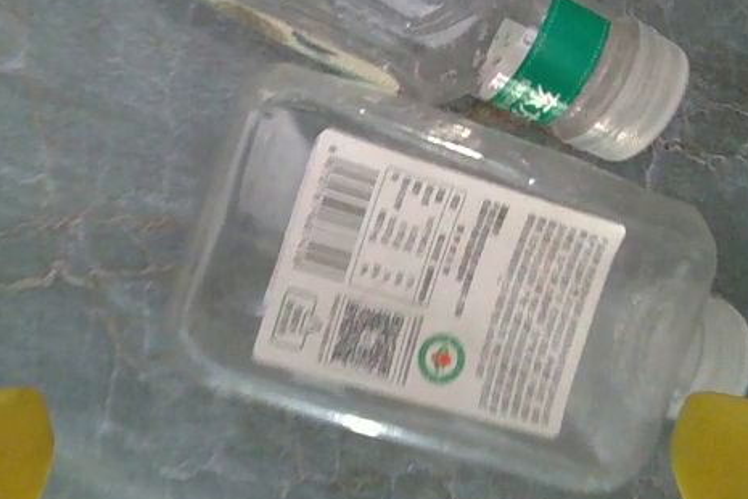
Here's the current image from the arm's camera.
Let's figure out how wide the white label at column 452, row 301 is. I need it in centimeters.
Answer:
~6.0 cm
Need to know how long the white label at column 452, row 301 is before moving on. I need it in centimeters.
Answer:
~8.4 cm
